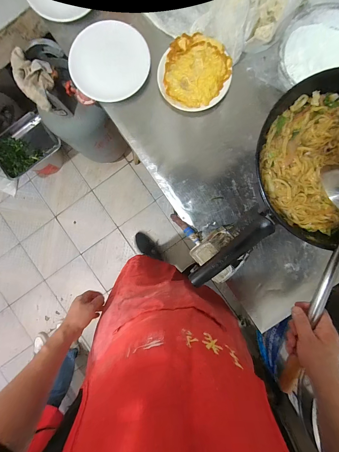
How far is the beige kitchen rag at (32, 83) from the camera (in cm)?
72.2
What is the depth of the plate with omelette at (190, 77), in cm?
59.2
